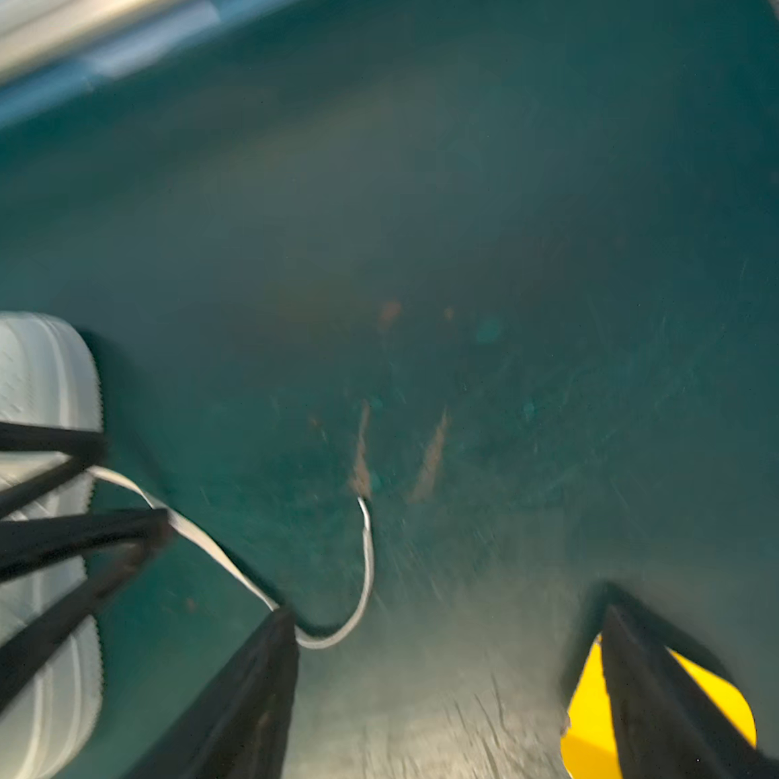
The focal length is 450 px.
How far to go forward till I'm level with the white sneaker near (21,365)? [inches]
8.1in
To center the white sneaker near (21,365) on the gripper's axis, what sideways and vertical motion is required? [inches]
Left 10.7in, then down 1.7in
